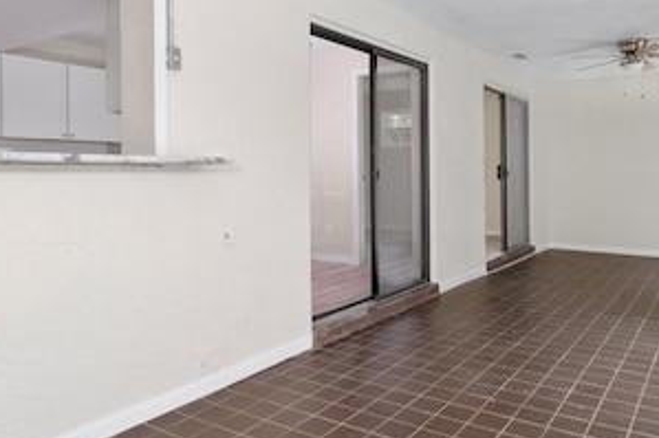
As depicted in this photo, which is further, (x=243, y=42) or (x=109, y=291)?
(x=243, y=42)

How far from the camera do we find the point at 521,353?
3606 millimetres

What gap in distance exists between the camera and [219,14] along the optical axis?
304 cm

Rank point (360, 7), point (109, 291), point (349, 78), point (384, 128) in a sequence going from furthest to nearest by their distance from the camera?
point (349, 78)
point (384, 128)
point (360, 7)
point (109, 291)

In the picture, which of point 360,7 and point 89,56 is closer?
point 360,7

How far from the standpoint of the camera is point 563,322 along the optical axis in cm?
429

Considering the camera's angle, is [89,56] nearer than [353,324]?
No

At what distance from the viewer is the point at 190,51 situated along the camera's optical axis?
2888 mm

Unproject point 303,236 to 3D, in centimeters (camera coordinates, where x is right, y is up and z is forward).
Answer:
(-17, -10, 375)

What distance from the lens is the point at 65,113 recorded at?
17.8ft

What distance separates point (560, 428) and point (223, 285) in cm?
186

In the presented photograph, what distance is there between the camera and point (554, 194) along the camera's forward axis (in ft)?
26.8

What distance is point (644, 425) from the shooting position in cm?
256

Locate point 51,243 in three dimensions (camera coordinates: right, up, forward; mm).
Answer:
(-1156, -92, 2416)

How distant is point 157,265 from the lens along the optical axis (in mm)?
2837

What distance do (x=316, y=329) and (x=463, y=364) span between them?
3.44 feet

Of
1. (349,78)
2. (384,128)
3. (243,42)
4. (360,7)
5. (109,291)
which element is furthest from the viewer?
(349,78)

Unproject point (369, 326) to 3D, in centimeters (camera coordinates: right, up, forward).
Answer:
(32, -81, 431)

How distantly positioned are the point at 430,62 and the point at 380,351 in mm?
2775

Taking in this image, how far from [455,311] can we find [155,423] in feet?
8.86

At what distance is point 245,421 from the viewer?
109 inches

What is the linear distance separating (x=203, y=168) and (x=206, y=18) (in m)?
0.81

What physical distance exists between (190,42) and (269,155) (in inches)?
33.0
